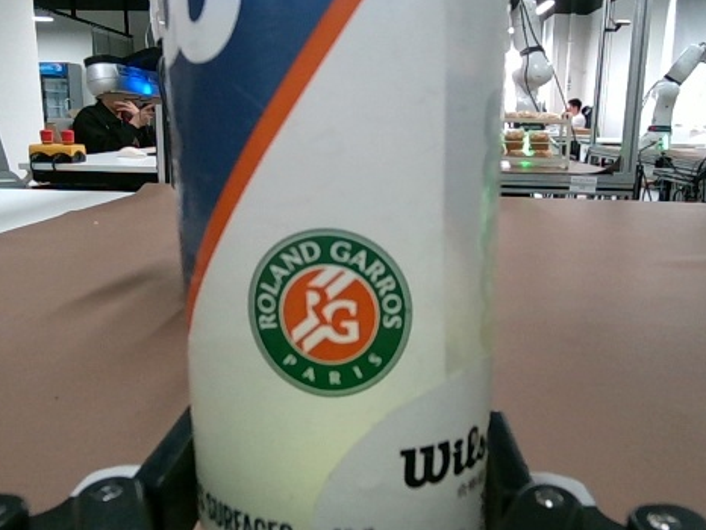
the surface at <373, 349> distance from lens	10.2 centimetres
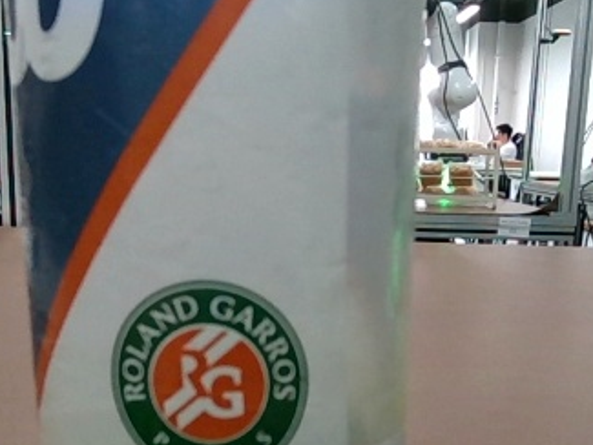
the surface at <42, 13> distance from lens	10.0 centimetres
